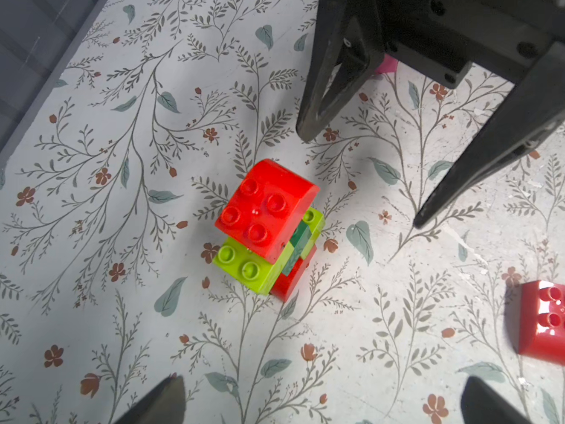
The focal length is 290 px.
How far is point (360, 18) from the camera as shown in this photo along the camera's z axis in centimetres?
14.5

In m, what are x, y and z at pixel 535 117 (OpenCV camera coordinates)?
(0.092, -0.032, 0.095)

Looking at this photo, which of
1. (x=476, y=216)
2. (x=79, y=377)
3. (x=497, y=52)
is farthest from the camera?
(x=79, y=377)

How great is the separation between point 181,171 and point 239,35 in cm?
15.4

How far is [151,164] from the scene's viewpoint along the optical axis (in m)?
0.29

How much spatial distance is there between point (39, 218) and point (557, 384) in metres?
0.44

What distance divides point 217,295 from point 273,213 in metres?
0.12

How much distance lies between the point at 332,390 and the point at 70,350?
211mm

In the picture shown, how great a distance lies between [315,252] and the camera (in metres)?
0.23

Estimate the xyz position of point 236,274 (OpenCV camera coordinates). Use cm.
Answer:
(-2.4, 3.2, 15.8)

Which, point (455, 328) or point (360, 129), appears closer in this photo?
point (455, 328)

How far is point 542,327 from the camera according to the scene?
0.16 metres

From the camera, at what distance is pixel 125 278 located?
259mm

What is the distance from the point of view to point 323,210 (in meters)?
0.24

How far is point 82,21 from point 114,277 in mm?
291

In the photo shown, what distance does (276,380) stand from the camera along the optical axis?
0.21 metres

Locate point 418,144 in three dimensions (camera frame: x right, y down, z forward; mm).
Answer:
(120, -55, 241)

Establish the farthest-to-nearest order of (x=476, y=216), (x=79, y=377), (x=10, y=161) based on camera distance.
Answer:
1. (x=10, y=161)
2. (x=79, y=377)
3. (x=476, y=216)

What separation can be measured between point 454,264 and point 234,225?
17.0 cm

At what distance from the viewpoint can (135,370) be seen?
9.09 inches

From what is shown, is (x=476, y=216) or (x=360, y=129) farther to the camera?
(x=360, y=129)

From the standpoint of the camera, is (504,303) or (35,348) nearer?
(504,303)

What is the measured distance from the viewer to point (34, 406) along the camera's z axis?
239mm
